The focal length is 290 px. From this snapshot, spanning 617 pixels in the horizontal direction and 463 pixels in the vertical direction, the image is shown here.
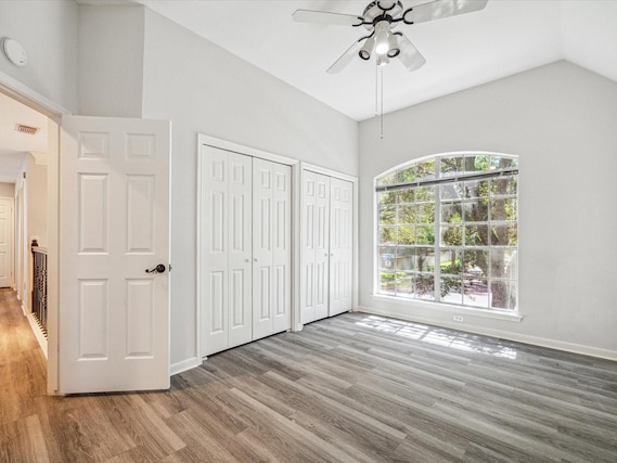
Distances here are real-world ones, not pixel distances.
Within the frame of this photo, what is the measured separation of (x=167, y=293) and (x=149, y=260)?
30 cm

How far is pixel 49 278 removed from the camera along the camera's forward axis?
2.17 m

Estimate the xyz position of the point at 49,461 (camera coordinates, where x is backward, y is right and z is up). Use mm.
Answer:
(-1522, -1409, -1248)

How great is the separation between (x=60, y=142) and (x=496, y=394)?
3909 mm

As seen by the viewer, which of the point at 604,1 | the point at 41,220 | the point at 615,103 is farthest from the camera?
the point at 41,220

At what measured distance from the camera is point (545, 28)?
2772 mm

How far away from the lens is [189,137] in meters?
2.70

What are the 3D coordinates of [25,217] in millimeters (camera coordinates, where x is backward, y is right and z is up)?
(-4609, -4679, 233)

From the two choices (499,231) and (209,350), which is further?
(499,231)

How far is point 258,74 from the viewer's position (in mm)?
3360

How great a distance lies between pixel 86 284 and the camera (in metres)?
2.17

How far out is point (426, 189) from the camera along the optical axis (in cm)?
432

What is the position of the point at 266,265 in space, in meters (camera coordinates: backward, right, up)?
(-3.49, -0.52, -0.40)

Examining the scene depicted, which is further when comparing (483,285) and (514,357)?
(483,285)

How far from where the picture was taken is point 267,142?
11.4ft

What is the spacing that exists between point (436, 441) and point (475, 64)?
12.0 feet

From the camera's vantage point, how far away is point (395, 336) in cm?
363

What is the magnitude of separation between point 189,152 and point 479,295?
3.90m

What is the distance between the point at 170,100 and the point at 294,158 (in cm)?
163

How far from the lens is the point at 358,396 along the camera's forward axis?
2277 millimetres

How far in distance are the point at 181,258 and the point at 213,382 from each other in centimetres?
111

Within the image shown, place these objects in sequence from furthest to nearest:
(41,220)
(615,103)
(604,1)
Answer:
(41,220)
(615,103)
(604,1)

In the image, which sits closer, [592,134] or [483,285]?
[592,134]
